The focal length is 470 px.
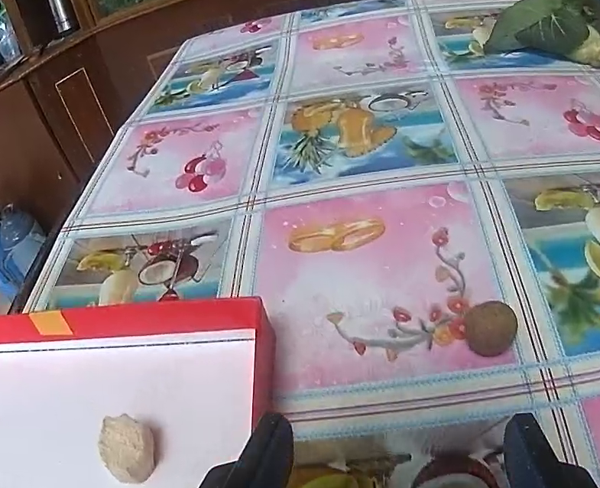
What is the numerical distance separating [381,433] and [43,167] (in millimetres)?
1507

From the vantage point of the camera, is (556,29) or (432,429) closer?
(432,429)

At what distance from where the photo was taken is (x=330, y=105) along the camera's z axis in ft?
1.242

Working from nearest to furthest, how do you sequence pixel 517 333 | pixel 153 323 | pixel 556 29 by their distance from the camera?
pixel 517 333, pixel 153 323, pixel 556 29

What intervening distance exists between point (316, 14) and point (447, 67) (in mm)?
200

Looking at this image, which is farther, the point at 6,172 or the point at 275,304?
the point at 6,172

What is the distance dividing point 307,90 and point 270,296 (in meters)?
0.235

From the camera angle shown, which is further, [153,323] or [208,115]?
[208,115]

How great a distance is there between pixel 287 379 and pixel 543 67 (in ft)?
1.178

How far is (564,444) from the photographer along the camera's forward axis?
14.8cm

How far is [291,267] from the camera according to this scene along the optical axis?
25.4 cm

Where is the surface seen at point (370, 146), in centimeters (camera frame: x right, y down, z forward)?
(4.7, -6.8, 32.0)

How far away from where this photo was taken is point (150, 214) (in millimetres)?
322

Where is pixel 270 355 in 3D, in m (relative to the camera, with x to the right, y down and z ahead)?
(-0.014, 0.049, 0.205)

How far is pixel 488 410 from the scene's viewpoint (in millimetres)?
168

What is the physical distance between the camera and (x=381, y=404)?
18.4 centimetres

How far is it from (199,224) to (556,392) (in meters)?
0.230

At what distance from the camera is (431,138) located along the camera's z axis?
31.2cm

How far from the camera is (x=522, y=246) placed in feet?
0.739

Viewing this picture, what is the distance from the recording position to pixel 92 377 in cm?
21.9

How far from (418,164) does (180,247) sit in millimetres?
158

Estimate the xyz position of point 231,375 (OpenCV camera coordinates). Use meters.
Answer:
(-0.032, 0.058, 0.205)

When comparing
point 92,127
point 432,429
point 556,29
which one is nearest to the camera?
point 432,429
